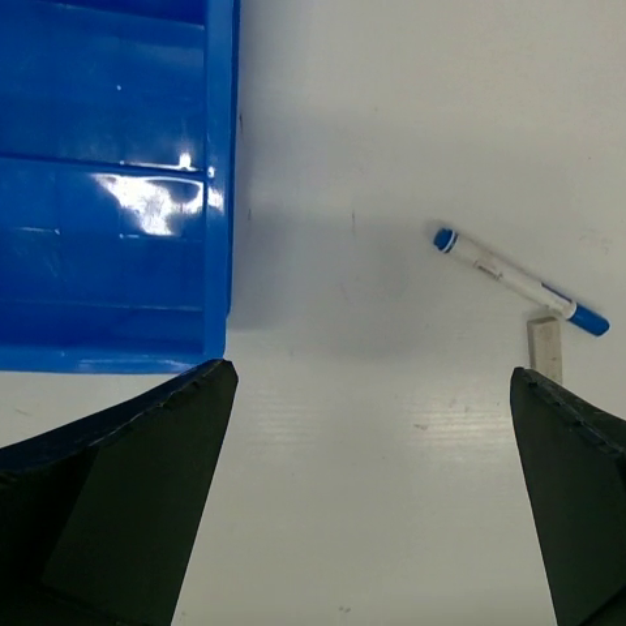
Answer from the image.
Compared with the fingertips, the bright blue compartment tray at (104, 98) sits off to the side by 15.2 centimeters left.
The approach depth from the fingertips to the bright blue compartment tray is about 18.6 centimeters.
